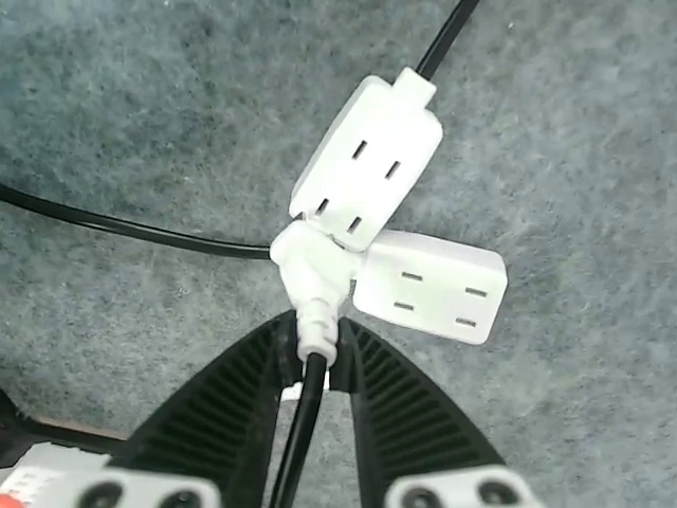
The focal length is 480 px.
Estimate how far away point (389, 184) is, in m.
0.148
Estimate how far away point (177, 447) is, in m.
0.082
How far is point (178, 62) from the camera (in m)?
0.151
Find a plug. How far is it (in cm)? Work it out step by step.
Pixel: (377, 147)
Edge pixels: (329, 129), (416, 181)
Apparent size = √((416 − 329)² + (181 − 129)²) = 101 px
Real size ≈ 3.1 cm
Depth = focal length × real size ÷ apparent size = 480 × 3.1 ÷ 101 = 14.7 cm
